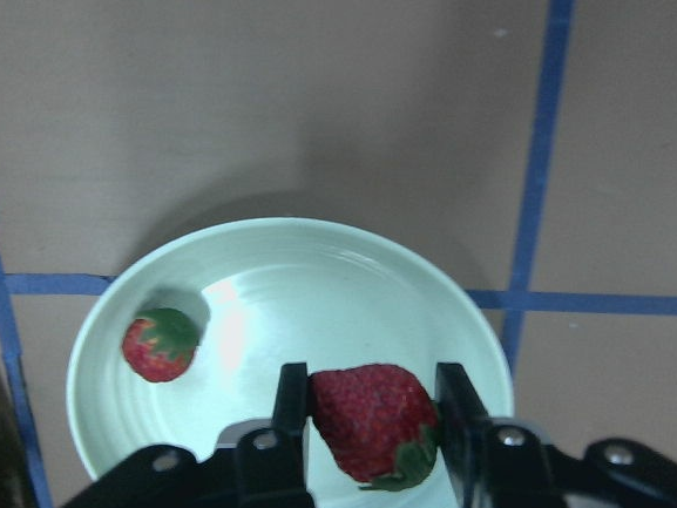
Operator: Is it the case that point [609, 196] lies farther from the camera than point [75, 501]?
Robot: Yep
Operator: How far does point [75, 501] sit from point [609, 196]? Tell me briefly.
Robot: The segment joining point [609, 196] and point [75, 501] has a length of 227 mm.
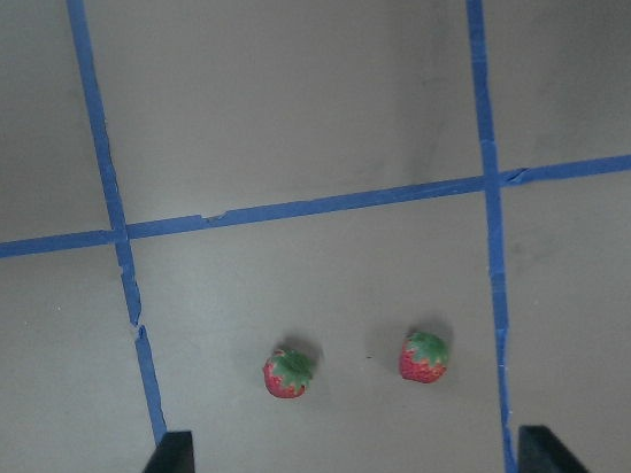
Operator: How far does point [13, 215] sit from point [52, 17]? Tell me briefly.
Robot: The segment joining point [52, 17] and point [13, 215] has a length of 126 mm.
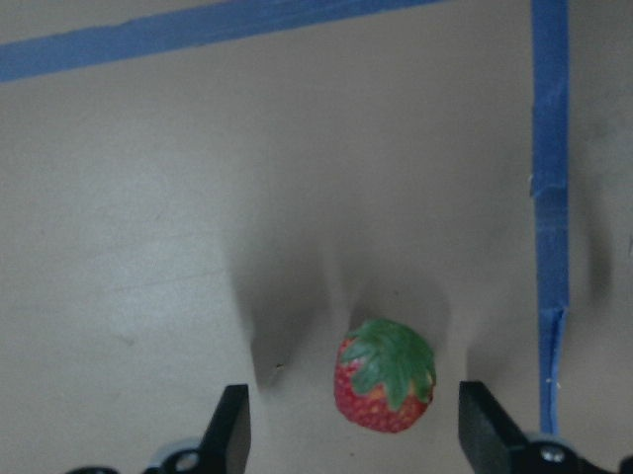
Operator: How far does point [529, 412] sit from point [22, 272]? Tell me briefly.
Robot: The segment joining point [22, 272] and point [529, 412] has a length of 180 mm.
